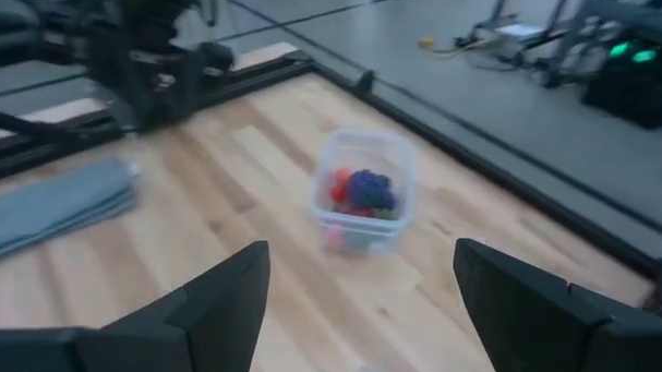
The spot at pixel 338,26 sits 346.1 cm from the camera.
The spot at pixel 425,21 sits 358.4 cm from the camera.
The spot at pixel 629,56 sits 236.2 cm from the camera.
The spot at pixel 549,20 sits 319.1 cm from the camera.
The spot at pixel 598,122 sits 236.0 cm from the camera.
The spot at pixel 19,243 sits 44.2 cm from the camera.
